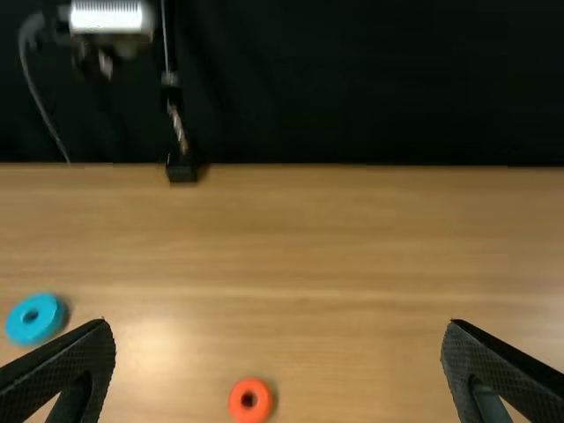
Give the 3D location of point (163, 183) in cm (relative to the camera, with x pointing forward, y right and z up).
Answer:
(56.9, -18.8, 4.9)

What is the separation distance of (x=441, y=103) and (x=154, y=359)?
580 mm

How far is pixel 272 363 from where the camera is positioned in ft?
1.224

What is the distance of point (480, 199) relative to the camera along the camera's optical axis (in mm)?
515

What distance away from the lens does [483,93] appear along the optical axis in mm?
557

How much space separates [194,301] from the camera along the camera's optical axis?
42.6 cm

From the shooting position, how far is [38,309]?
40.6 centimetres

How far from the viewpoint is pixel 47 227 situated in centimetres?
51.7

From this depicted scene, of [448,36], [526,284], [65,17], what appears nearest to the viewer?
[65,17]

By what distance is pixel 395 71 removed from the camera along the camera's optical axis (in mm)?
552

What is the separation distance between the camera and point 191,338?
39.5 cm

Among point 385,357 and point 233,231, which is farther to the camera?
point 233,231

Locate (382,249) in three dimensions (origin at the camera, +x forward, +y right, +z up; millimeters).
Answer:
(464, 143, -50)

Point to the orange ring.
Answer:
(251, 401)

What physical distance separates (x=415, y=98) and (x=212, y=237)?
0.410 m

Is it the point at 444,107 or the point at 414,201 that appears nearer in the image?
the point at 414,201

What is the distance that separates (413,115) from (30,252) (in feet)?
2.132

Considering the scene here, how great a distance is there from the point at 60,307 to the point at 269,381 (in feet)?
0.881
